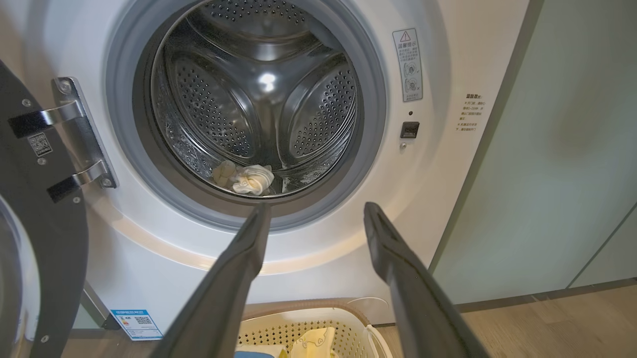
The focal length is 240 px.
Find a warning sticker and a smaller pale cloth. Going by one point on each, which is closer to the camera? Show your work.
Warning sticker: pixel (405, 40), depth: about 25.9 cm
Smaller pale cloth: pixel (253, 178), depth: about 42.8 cm
Depths: 25.9 < 42.8
Closer: warning sticker
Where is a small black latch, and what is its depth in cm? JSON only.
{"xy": [410, 126], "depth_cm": 31.2}
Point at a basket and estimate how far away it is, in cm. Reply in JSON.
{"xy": [277, 328], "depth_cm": 46.7}
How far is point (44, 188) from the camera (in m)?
0.229
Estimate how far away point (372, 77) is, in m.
0.274
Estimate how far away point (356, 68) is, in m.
0.268
